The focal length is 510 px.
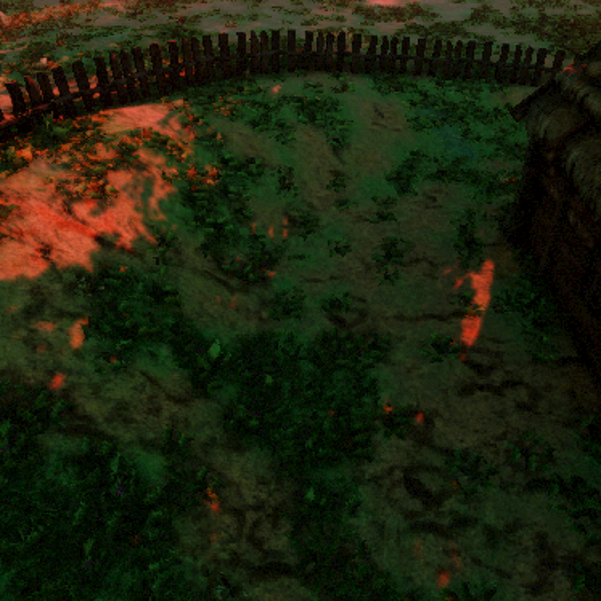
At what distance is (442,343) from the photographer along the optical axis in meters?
10.2

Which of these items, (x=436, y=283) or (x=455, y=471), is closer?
(x=455, y=471)

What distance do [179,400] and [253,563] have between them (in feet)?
9.56

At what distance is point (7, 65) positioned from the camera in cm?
1592

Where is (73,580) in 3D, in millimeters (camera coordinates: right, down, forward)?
(-2515, 3155, 6041)

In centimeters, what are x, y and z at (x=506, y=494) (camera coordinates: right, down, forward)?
(326, 305, 775)

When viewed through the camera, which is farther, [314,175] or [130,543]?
[314,175]

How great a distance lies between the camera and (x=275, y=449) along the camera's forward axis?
28.7 ft

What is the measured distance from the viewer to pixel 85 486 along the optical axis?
6829 millimetres

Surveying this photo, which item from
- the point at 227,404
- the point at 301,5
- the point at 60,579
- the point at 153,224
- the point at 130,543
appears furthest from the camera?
the point at 301,5

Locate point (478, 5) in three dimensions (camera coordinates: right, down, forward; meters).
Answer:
(10.25, -16.85, 28.66)

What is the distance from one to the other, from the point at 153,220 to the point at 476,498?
8.49 meters

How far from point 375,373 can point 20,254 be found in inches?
258

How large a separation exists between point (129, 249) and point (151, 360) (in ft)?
8.68

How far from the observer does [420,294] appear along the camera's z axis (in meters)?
11.6

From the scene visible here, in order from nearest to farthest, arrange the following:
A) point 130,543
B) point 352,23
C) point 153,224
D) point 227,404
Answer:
point 130,543
point 227,404
point 153,224
point 352,23

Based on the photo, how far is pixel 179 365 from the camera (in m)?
9.39

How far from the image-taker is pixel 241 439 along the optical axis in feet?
28.8

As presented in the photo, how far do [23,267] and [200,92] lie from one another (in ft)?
29.5

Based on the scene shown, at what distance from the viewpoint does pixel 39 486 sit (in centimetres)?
675

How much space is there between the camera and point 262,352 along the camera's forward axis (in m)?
10.6

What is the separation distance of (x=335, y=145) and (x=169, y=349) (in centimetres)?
912
